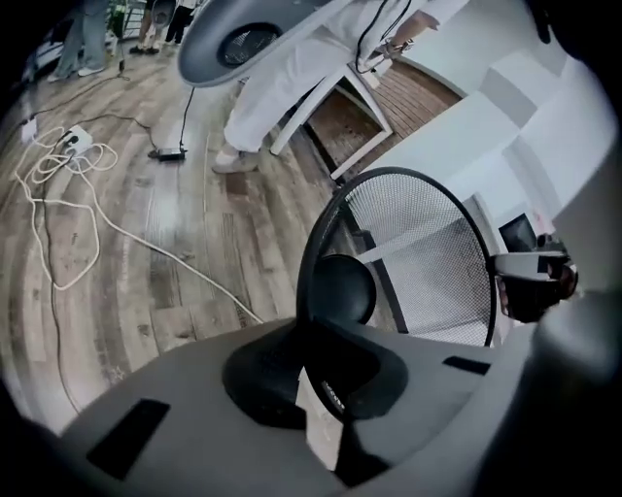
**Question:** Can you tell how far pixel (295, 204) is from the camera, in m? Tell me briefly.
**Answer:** The camera sees pixel (295, 204) at a depth of 0.857 meters.

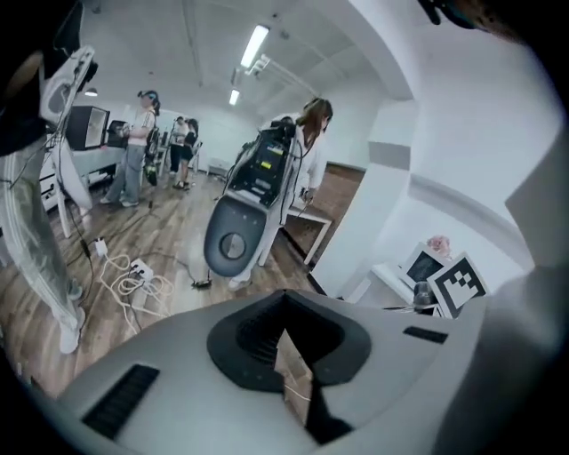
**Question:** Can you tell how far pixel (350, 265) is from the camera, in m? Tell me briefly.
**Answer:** The camera sees pixel (350, 265) at a depth of 1.179 meters.

